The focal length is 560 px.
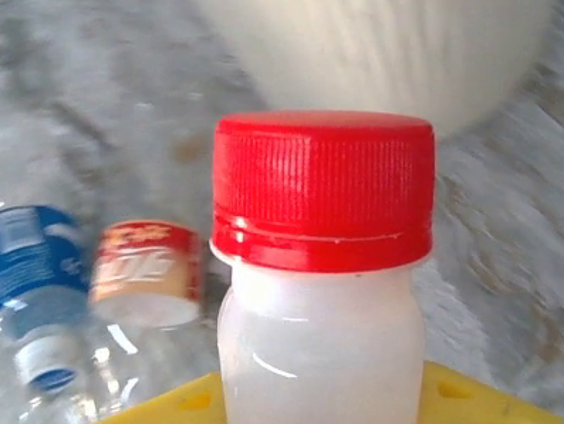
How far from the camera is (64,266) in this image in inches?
13.96

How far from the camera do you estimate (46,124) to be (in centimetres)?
49.2

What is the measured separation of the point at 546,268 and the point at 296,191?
27.7 cm

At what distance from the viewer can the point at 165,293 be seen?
1.018 ft

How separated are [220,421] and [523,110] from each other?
0.330 m

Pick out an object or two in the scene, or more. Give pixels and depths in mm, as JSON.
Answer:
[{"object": "red-capped bottle", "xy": [320, 332], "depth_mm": 66}]

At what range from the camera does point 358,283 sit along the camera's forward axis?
6.6 cm

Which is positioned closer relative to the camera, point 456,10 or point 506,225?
point 456,10

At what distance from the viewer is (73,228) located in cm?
38.2

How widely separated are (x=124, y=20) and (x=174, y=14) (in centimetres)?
5.5

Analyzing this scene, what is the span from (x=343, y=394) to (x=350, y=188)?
0.024 meters

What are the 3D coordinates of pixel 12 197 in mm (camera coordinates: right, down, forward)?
(-190, -11, 401)

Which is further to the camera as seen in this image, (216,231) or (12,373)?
(12,373)

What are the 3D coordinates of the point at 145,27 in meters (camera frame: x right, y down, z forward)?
(-0.125, -0.169, 0.510)

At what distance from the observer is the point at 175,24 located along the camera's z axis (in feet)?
1.635

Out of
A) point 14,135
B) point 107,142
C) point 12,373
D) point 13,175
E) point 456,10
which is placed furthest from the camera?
point 14,135

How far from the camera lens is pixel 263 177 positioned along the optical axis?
0.214ft

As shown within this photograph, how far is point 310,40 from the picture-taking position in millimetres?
269
